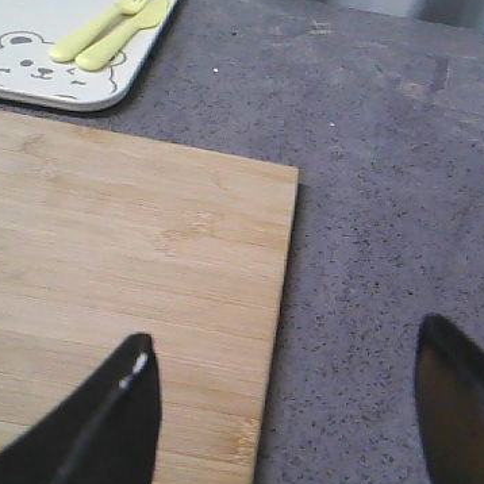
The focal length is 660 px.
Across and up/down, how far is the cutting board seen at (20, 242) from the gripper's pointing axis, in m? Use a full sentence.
The in-plane displacement from the gripper axis to the cutting board seen at (20, 242) amounts to 0.145m left and 0.082m down.
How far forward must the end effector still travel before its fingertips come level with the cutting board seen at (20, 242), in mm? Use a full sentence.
The approach depth from the fingertips to the cutting board seen at (20, 242) is about 232mm.
